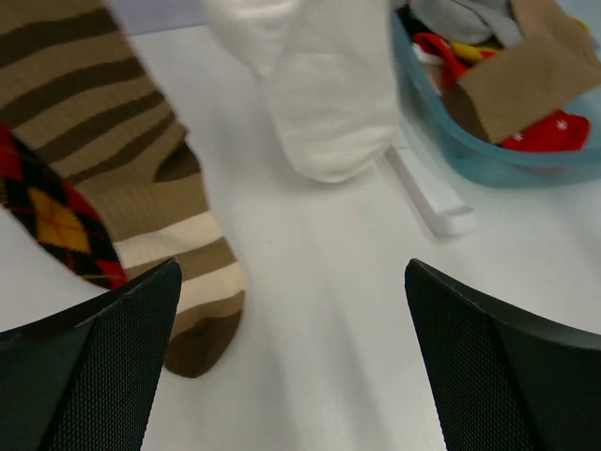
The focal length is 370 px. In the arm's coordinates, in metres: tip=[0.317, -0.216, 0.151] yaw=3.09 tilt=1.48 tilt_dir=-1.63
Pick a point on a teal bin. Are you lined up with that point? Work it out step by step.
Teal bin: at (489, 164)
Spot straight below the gripper: (296, 360)
Offset right in the image ≈ 0.150 m
Offset up in the image ≈ 0.131 m
Image right, in the arm's axes = (cos(yaw), sin(yaw)) = (cos(3.09), sin(3.09)) = (-0.999, 0.052)
Image up, in the arm's axes = (-sin(yaw), cos(yaw)) = (-0.052, -0.999)
Move = offset right · image right + offset up · image up = 0.150 · (-0.999, 0.052) + 0.131 · (-0.052, -0.999) = (-0.157, -0.123) m
New position = tip + move = (0.317, -0.216) + (-0.157, -0.123) = (0.160, -0.339) m
Distance to move = √((-0.157)² + (-0.123)²) = 0.199 m
Lined up (within 0.02 m)? 0.199 ≥ 0.02, so no
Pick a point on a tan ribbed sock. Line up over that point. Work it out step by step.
Tan ribbed sock: at (80, 99)
Spot straight below the gripper: (296, 360)
Offset right in the image ≈ -0.105 m
Offset up in the image ≈ 0.086 m
Image right, in the arm's axes = (cos(yaw), sin(yaw)) = (cos(3.09), sin(3.09)) = (-0.999, 0.052)
Image up, in the arm's axes = (-sin(yaw), cos(yaw)) = (-0.052, -0.999)
Move = offset right · image right + offset up · image up = -0.105 · (-0.999, 0.052) + 0.086 · (-0.052, -0.999) = (0.100, -0.091) m
New position = tip + move = (0.317, -0.216) + (0.100, -0.091) = (0.417, -0.307) m
Distance to move = √(0.100² + (-0.091)²) = 0.135 m
Lined up before the move (within 0.02 m)? 0.135 ≥ 0.02, so no
